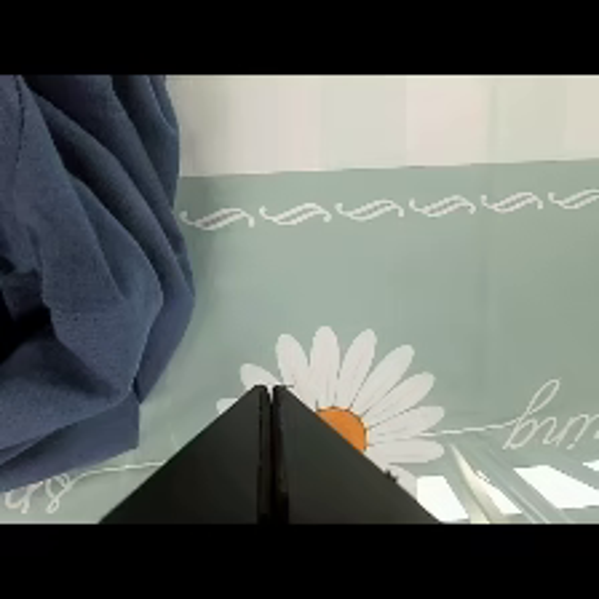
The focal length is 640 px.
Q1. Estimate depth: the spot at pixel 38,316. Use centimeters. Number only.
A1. 26.5

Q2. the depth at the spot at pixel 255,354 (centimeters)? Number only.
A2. 30.3

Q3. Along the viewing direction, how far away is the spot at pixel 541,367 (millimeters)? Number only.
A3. 332

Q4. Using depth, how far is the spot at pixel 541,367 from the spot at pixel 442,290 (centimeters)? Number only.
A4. 7.2

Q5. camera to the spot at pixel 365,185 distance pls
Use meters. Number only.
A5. 0.294

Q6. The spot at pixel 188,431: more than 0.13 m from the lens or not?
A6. yes

